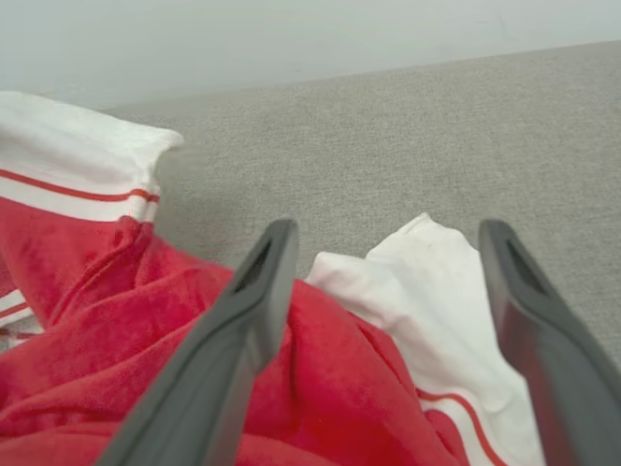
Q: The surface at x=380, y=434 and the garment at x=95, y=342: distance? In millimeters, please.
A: I'd say 102 mm.
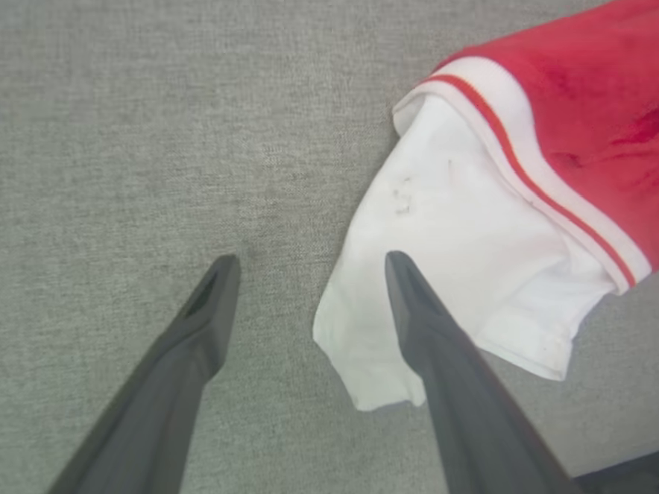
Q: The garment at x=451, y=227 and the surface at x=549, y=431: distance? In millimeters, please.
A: I'd say 102 mm.
